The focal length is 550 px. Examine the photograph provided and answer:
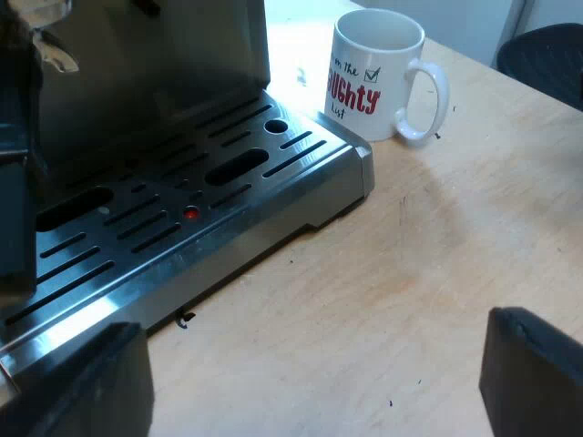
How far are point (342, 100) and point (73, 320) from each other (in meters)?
0.315

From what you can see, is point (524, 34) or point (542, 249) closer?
point (542, 249)

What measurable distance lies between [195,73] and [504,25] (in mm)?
1026

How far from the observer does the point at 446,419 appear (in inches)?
13.47

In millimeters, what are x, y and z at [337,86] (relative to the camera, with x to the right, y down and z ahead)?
(35, -134, 509)

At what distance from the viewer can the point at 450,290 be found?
1.355ft

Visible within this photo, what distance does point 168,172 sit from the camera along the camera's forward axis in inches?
15.55

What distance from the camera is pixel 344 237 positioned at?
44.3cm

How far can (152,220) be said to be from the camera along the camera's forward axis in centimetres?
36.1

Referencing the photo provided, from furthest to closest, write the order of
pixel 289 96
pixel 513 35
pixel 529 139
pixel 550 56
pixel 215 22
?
pixel 513 35, pixel 550 56, pixel 529 139, pixel 289 96, pixel 215 22

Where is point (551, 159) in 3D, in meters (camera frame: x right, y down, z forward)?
(0.243, -0.070, 0.537)

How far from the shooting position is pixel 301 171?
405mm

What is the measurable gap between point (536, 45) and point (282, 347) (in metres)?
0.991

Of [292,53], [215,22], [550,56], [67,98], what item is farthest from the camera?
[550,56]

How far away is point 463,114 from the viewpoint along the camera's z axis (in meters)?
0.580

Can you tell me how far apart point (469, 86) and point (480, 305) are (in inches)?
12.21

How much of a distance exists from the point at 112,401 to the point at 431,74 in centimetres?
43.4

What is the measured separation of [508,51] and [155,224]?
0.957 m

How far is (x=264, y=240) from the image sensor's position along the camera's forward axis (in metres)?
0.391

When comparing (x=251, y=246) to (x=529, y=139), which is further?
(x=529, y=139)

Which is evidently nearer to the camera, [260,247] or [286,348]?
[286,348]

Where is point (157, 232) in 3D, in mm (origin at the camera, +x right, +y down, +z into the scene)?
(-90, 0, 353)

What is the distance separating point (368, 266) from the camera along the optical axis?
0.423 m
